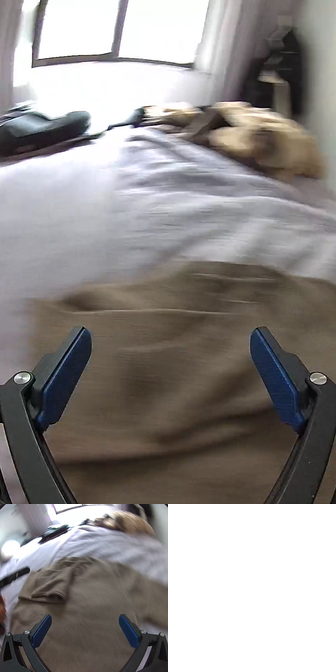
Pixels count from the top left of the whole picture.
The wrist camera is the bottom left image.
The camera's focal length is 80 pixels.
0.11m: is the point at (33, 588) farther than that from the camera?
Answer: yes
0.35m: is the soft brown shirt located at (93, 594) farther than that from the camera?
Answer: no
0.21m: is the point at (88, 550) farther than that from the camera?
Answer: yes
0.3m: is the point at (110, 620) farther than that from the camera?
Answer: no
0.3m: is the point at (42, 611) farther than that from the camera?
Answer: no
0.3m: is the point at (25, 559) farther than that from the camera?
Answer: yes
